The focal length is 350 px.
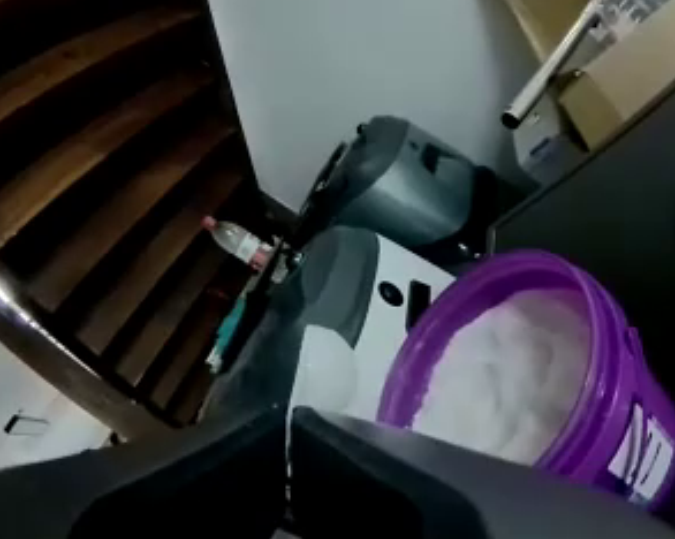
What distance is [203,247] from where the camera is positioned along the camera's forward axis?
1673mm

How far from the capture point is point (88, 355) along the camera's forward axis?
3.374ft

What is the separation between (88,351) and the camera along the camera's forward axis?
40.29 inches

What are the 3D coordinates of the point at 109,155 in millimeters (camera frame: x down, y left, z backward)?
(-369, 741, -953)

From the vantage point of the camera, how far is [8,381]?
2529 mm

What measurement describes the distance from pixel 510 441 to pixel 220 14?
1634mm

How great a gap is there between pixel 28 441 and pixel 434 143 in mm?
4541

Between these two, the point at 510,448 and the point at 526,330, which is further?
the point at 526,330

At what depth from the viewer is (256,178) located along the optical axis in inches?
71.99

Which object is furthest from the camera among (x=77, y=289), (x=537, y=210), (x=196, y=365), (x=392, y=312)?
(x=196, y=365)

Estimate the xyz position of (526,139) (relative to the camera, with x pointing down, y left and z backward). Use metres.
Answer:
(-0.376, -0.571, -0.948)

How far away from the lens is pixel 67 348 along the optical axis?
954 mm

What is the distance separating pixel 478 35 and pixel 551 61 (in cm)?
69.0

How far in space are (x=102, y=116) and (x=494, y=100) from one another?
4.796ft

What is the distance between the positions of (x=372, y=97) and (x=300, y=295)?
3.726ft

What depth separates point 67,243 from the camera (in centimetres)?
96.3

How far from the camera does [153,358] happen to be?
1353 millimetres

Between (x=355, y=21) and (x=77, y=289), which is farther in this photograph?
(x=355, y=21)

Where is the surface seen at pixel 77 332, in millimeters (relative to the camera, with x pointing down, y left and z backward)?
(245, 926, -1044)

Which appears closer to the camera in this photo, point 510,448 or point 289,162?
point 510,448

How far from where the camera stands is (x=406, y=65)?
122.6 cm

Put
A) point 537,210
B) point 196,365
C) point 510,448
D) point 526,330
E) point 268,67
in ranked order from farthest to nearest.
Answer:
point 196,365
point 268,67
point 537,210
point 526,330
point 510,448

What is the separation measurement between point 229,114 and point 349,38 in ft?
2.202
